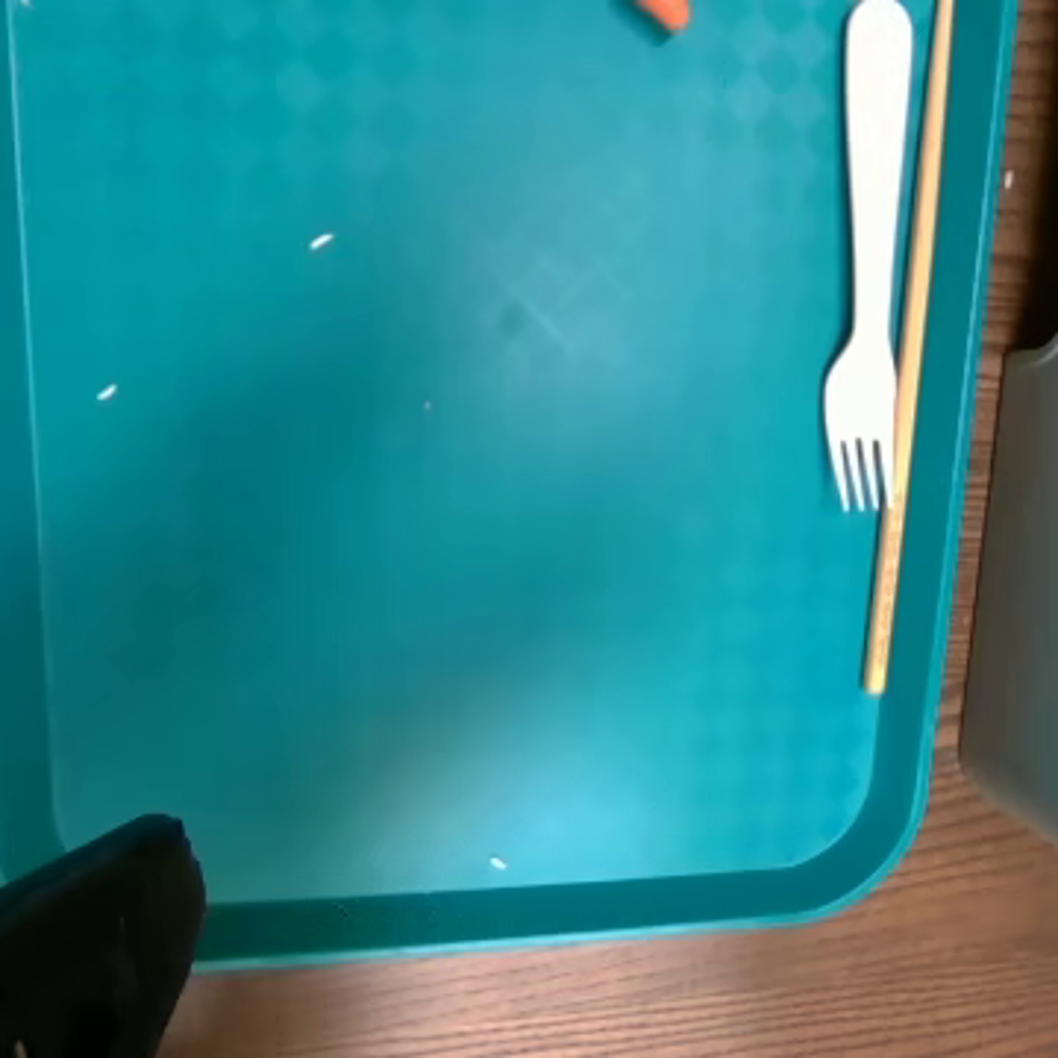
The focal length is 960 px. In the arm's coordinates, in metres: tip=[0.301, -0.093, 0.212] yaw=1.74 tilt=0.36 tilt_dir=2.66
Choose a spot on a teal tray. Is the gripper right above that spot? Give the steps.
Teal tray: pixel (412, 556)
Where the gripper would land: (496, 522)
Error right in the image ≈ -0.026 m
Error up in the image ≈ -0.011 m
Image right, in the arm's axes = (cos(yaw), sin(yaw)) = (cos(1.74), sin(1.74)) = (-0.168, 0.986)
Image up, in the arm's axes = (-sin(yaw), cos(yaw)) = (-0.986, -0.168)
Move = error right × image right + error up × image up = -0.026 × (-0.168, 0.986) + (-0.011) × (-0.986, -0.168) = (0.015, -0.024) m
Goal = tip + move = (0.301, -0.093) + (0.015, -0.024) = (0.316, -0.117) m
Distance to move = √(0.015² + (-0.024)²) = 0.028 m
Lined up (within 0.02 m)? 0.028 ≥ 0.02, so no
